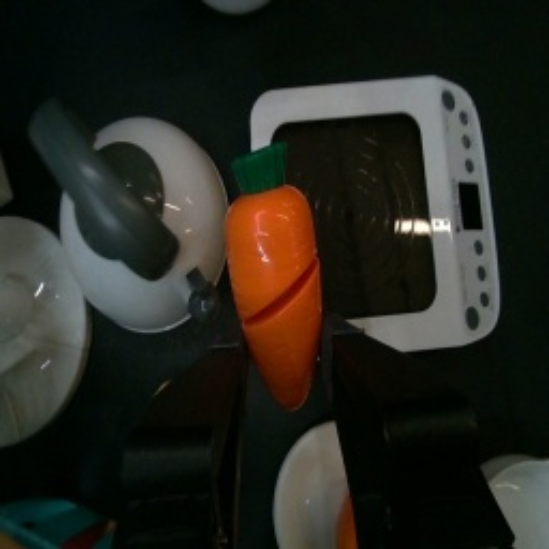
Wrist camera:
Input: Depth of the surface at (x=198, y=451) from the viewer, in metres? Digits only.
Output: 0.071
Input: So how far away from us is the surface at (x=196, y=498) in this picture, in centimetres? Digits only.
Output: 7.0
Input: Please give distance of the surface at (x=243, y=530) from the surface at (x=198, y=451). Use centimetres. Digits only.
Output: 19.3
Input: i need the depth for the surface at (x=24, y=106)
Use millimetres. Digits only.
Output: 256
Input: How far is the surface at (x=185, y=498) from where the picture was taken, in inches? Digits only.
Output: 2.7
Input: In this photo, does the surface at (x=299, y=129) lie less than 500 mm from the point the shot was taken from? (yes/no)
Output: yes
